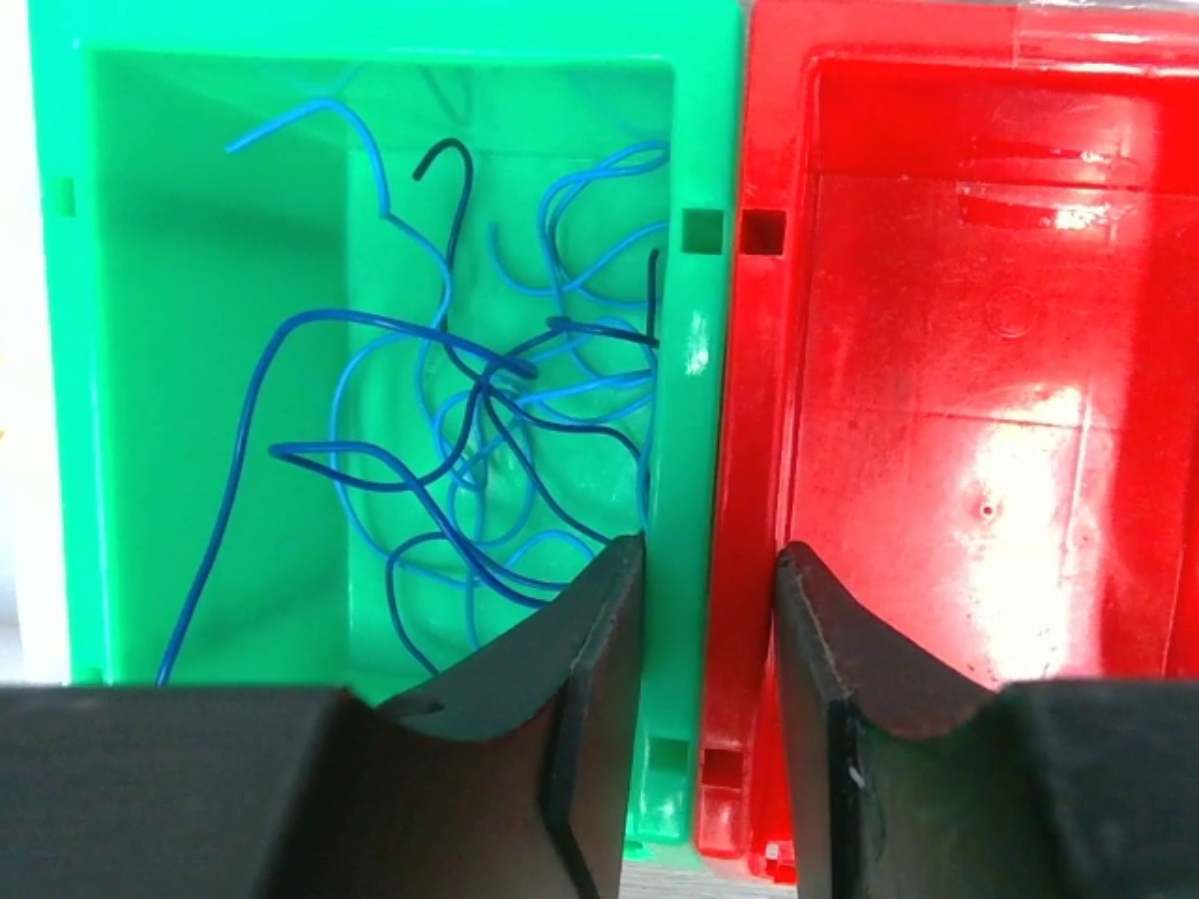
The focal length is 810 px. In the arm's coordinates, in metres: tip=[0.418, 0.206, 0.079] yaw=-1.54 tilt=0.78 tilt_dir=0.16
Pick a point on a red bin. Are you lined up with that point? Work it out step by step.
Red bin: at (1126, 422)
Spot straight below the gripper: (706, 557)
Offset right in the image ≈ 0.094 m
Offset up in the image ≈ 0.022 m
Image right, in the arm's axes = (cos(yaw), sin(yaw)) = (cos(-1.54), sin(-1.54)) = (0.031, -1.000)
Image up, in the arm's axes = (-sin(yaw), cos(yaw)) = (1.000, 0.031)
Move = offset right * image right + offset up * image up = 0.094 * (0.031, -1.000) + 0.022 * (1.000, 0.031) = (0.025, -0.093) m
New position = tip + move = (0.418, 0.206) + (0.025, -0.093) = (0.443, 0.113) m
Length of the move = sqrt(0.025^2 + (-0.093)^2) = 0.096 m
Lined up (within 0.02 m)? 0.096 >= 0.02, so no
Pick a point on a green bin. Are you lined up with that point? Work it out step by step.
Green bin: at (205, 242)
Spot straight below the gripper: (706, 557)
Offset right in the image ≈ -0.102 m
Offset up in the image ≈ 0.061 m
Image right, in the arm's axes = (cos(yaw), sin(yaw)) = (cos(-1.54), sin(-1.54)) = (0.031, -1.000)
Image up, in the arm's axes = (-sin(yaw), cos(yaw)) = (1.000, 0.031)
Move = offset right * image right + offset up * image up = -0.102 * (0.031, -1.000) + 0.061 * (1.000, 0.031) = (0.058, 0.104) m
New position = tip + move = (0.418, 0.206) + (0.058, 0.104) = (0.476, 0.310) m
Length of the move = sqrt(0.058^2 + 0.104^2) = 0.119 m
Lined up (within 0.02 m)? 0.119 >= 0.02, so no
